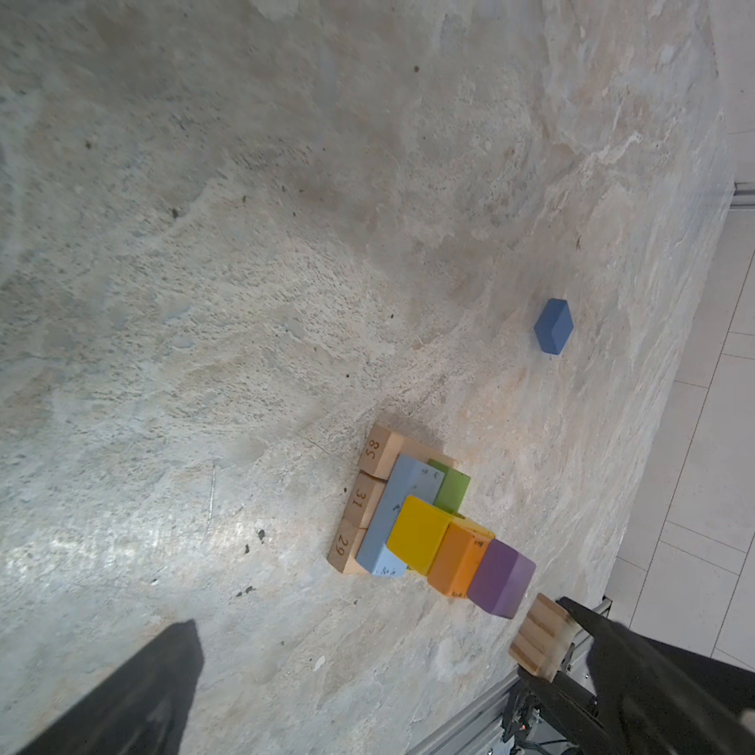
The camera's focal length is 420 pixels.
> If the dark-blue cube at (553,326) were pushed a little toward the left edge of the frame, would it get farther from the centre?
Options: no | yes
no
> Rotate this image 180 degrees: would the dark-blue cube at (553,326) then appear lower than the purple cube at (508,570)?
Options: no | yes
yes
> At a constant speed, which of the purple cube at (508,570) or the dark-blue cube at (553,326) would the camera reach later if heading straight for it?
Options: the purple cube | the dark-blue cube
the dark-blue cube
